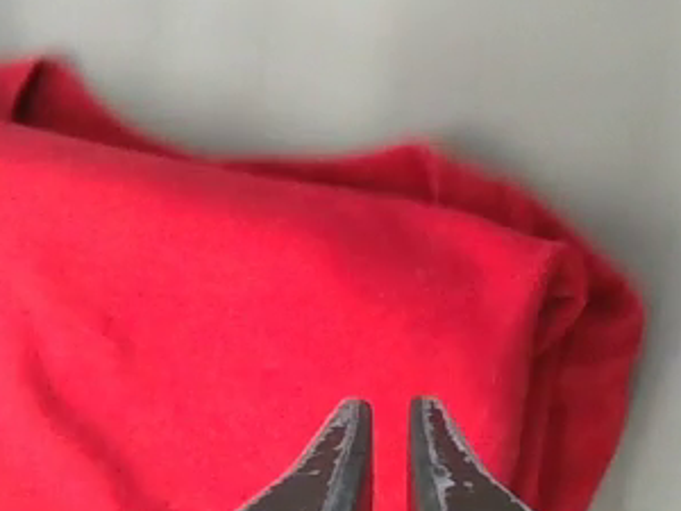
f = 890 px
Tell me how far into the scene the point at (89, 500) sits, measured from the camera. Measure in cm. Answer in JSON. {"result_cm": 24.3}
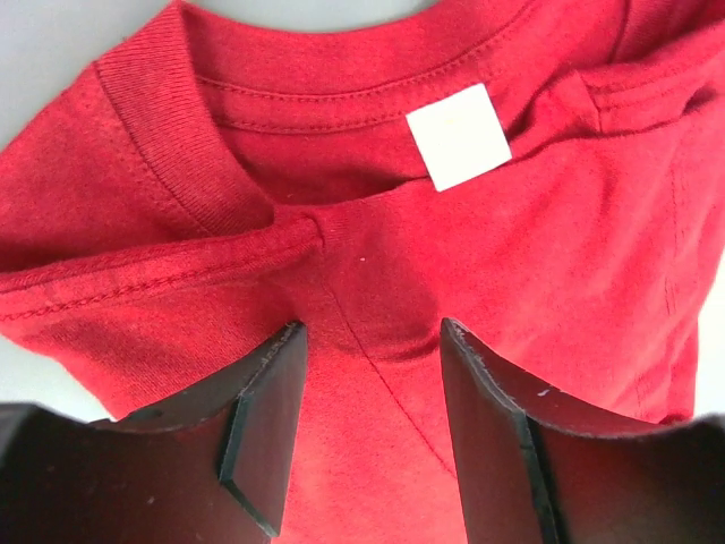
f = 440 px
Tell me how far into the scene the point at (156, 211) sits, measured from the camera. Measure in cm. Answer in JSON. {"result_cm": 11.5}
